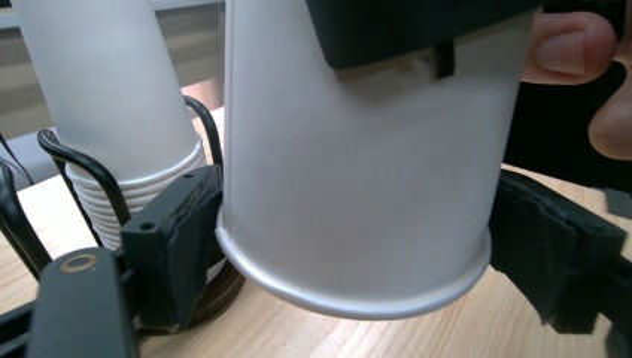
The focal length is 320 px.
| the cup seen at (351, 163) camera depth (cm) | 6.1 |
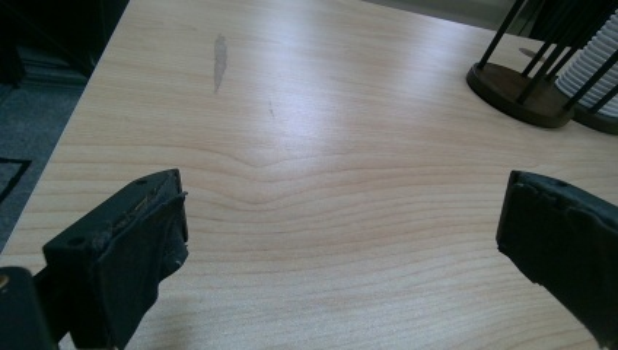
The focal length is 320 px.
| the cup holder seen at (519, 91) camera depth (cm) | 31.7 |
